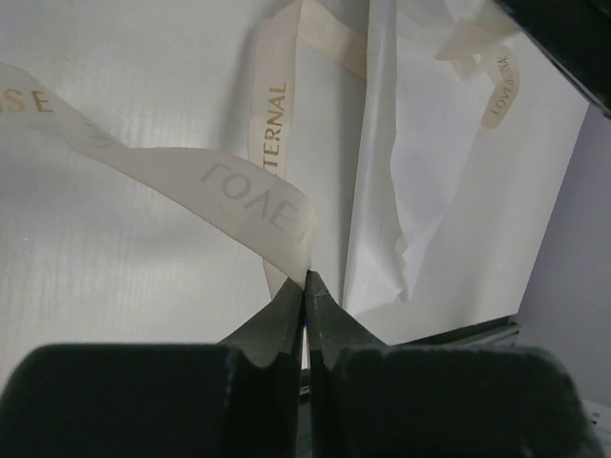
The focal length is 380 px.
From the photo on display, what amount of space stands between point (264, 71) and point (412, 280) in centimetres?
26.4

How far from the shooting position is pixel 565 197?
0.760 meters

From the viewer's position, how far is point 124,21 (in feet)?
0.610

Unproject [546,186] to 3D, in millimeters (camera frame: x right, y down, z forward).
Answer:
(447, -95, 671)

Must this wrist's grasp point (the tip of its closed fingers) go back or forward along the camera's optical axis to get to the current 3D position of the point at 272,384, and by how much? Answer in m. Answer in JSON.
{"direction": "back", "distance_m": 0.104}

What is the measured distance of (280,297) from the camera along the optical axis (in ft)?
0.365

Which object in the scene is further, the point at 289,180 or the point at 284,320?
the point at 289,180

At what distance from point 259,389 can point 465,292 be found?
22.53 inches

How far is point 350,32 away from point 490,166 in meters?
0.303

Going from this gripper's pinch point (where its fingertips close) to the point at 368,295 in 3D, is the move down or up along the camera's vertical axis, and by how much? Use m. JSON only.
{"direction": "down", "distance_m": 0.041}

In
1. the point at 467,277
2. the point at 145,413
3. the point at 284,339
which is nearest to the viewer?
the point at 145,413

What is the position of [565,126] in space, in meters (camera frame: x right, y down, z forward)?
(0.468, -0.198, 0.649)

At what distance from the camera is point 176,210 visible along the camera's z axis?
9.13 inches

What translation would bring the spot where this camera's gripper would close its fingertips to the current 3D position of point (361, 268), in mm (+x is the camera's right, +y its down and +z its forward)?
(58, 11, 204)

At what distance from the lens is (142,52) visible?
0.195 metres

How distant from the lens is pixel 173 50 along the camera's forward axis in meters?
0.203

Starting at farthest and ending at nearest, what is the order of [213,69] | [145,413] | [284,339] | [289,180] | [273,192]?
[289,180]
[213,69]
[273,192]
[284,339]
[145,413]

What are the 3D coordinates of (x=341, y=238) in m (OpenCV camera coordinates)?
(0.035, 0.000, 0.333)

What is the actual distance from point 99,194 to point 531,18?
0.757 ft

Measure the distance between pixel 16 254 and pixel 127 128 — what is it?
84mm

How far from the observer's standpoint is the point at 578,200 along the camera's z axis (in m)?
0.745

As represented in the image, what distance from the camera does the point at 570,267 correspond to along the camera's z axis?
2.478 feet

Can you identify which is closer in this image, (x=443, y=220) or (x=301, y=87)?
(x=301, y=87)

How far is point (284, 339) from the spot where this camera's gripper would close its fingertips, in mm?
68

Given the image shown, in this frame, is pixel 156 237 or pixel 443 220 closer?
pixel 156 237

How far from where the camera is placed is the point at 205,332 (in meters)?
0.273

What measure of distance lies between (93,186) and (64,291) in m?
0.060
